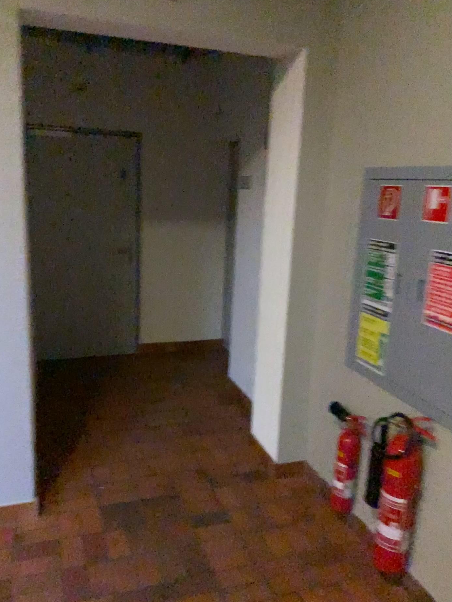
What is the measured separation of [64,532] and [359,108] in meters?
2.43

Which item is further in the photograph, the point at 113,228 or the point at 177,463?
the point at 113,228

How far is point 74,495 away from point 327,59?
2.57 meters

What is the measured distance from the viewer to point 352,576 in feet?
7.46

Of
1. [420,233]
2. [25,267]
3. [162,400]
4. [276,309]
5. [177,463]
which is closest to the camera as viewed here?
[420,233]

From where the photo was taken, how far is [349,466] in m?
2.53

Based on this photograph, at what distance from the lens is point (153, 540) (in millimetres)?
2448

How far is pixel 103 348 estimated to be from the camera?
494cm

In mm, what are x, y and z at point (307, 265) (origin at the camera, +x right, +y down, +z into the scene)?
(436, -190, 2787)

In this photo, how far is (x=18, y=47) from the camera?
6.99ft

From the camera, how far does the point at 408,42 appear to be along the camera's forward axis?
2100 mm

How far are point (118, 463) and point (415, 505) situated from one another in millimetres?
1675

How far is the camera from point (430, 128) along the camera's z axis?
2.00 m

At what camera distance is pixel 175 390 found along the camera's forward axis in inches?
164

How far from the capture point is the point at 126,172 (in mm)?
4650

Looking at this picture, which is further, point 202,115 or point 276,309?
point 202,115

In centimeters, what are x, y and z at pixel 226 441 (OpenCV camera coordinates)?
(0, 91, 338)

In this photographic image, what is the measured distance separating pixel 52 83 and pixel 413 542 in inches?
162

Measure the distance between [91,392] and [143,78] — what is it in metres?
2.70

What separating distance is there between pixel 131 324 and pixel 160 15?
3.17 metres

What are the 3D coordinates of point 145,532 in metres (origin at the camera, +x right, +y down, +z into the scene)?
(-0.38, 1.10, 2.49)

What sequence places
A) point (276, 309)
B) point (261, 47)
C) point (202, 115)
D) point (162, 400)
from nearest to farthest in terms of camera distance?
1. point (261, 47)
2. point (276, 309)
3. point (162, 400)
4. point (202, 115)

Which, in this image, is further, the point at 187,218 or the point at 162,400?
the point at 187,218
